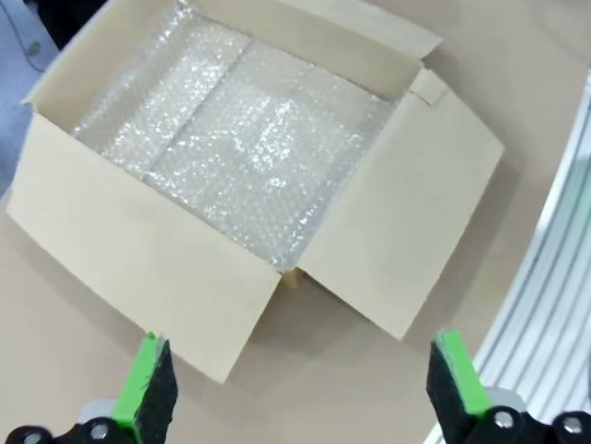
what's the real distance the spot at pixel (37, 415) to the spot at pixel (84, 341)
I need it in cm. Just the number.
11.4
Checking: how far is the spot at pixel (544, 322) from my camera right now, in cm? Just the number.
59.3
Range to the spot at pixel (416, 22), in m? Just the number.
0.575
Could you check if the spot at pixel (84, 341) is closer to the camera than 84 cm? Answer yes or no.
Yes.
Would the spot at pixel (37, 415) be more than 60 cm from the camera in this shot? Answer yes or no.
No.
